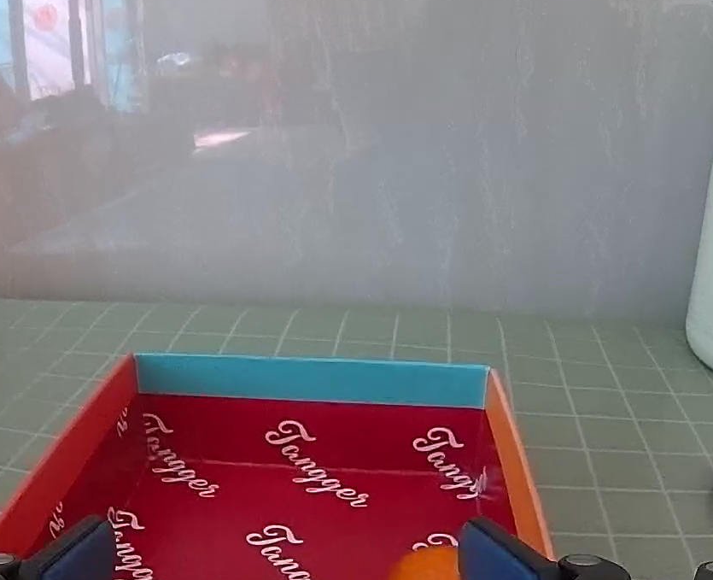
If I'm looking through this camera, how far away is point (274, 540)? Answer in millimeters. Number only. 241
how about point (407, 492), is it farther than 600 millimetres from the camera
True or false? false
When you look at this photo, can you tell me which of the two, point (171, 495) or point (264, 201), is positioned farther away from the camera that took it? point (264, 201)
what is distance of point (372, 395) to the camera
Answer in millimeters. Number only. 278
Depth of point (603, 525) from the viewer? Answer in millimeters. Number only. 253
